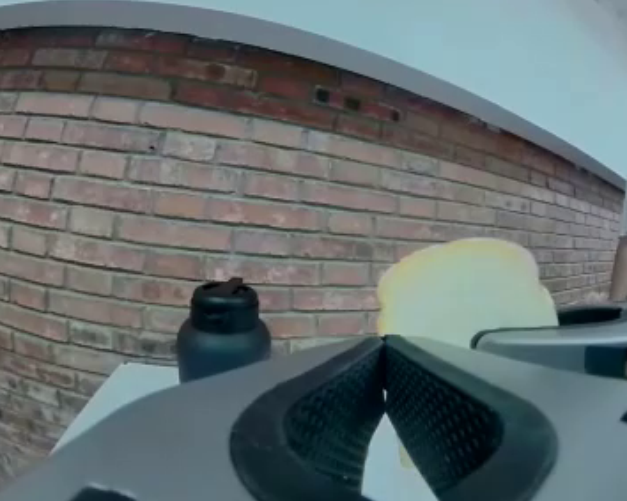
Relative to the camera, the surface at <378, 130> sits at a depth of 59.1 centimeters.
Between the surface at <332, 280> and the surface at <243, 254>, the distance is 19.7 centimeters.
From the viewpoint of this photo, the surface at <475, 123> is 64.2 centimeters away.
